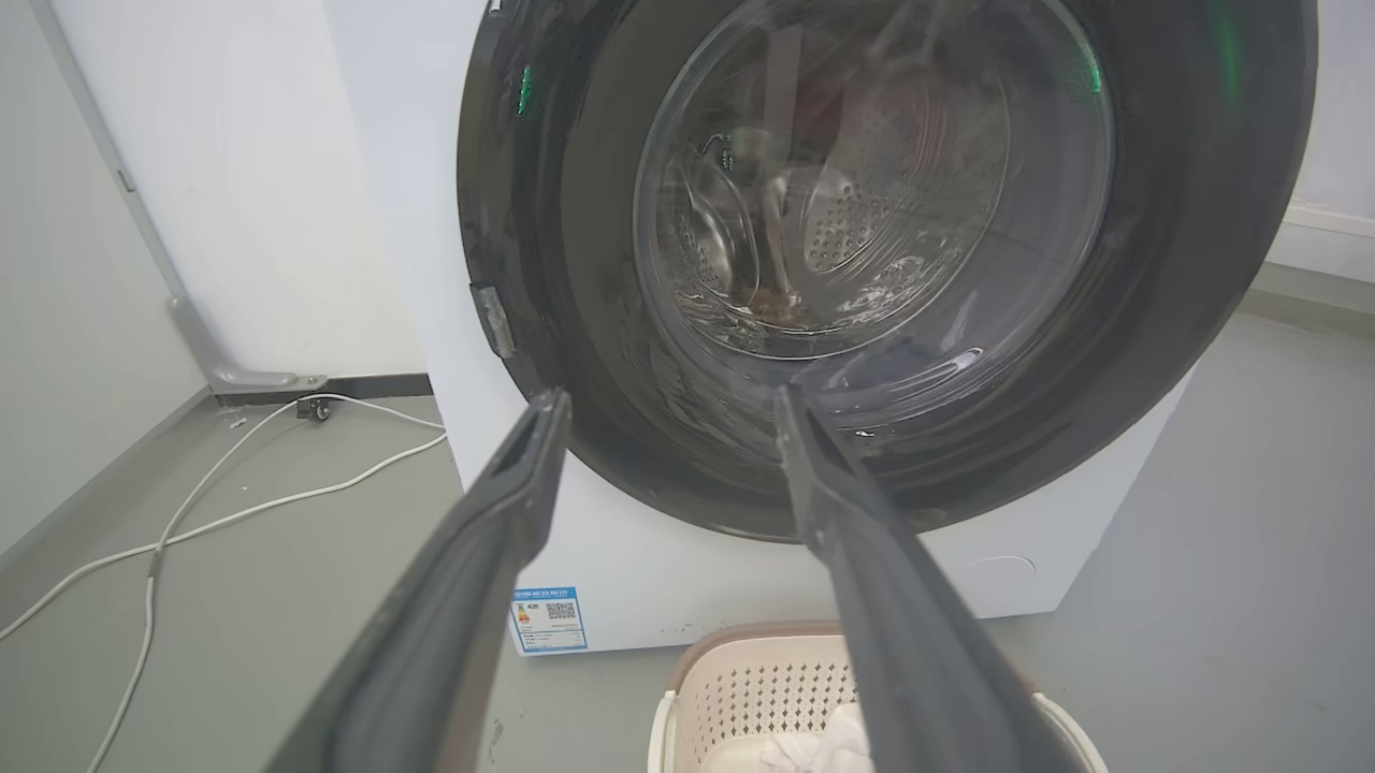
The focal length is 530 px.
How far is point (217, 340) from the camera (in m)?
0.991
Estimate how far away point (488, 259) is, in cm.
31.2
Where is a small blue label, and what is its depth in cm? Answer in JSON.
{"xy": [546, 613], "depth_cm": 53.1}
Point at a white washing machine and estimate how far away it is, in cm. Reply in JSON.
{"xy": [680, 135], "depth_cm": 32.7}
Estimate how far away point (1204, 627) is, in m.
0.594
